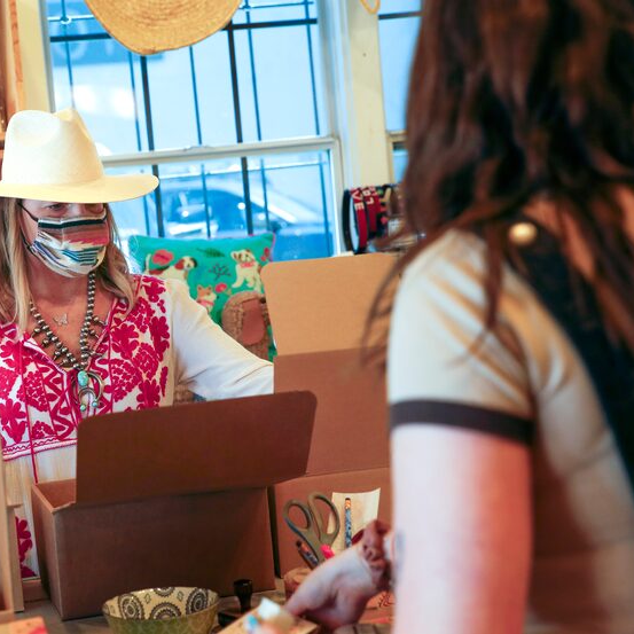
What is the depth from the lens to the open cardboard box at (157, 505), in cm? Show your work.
Edges: (32, 500), (308, 461)
Actual size across the view ≈ 36.3 cm
Size in pixels = sqrt((308 - 32)^2 + (500 - 461)^2) = 279 px
Focal length ≈ 1040 px
Depth = focal length * actual size / size in pixels = 1040 * 36.3 / 279 = 135.3 cm
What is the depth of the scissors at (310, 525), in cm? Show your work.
Edges: (292, 499), (321, 563)
Actual size across the view ≈ 9.5 cm
Size in pixels = sqrt((321 - 292)^2 + (563 - 499)^2) = 70 px
Depth = focal length * actual size / size in pixels = 1040 * 9.5 / 70 = 141.1 cm
